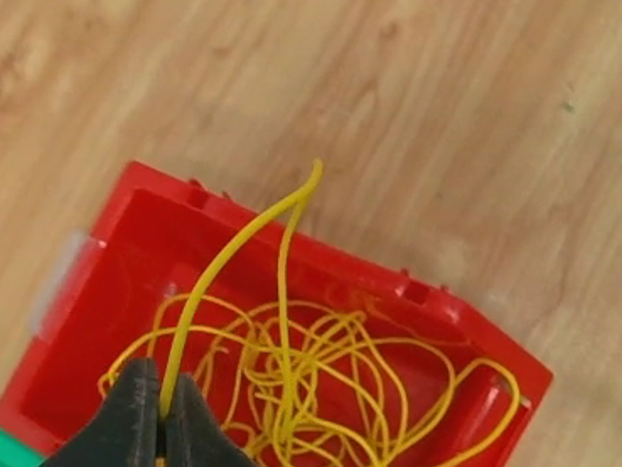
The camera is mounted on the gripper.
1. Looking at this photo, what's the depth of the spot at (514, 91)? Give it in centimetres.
36.0 centimetres.
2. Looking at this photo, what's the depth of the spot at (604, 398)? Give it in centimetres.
32.1 centimetres.
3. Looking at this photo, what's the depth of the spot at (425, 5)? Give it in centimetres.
37.6 centimetres.
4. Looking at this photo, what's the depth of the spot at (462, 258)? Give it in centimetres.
34.2 centimetres.
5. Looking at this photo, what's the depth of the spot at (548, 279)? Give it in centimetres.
33.6 centimetres.
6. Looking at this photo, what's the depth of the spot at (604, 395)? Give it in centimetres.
32.2 centimetres.
